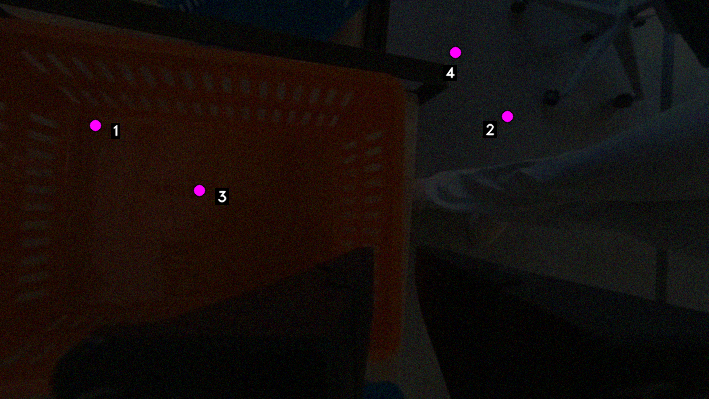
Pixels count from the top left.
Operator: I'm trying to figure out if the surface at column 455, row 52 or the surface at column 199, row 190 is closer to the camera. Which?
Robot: the surface at column 199, row 190
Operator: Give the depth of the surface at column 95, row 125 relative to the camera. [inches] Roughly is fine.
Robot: about 7 in
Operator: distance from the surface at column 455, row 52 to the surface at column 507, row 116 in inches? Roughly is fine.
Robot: about 14 in
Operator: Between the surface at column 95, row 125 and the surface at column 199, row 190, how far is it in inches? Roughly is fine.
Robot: about 2 in
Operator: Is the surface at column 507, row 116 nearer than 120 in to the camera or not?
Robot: yes
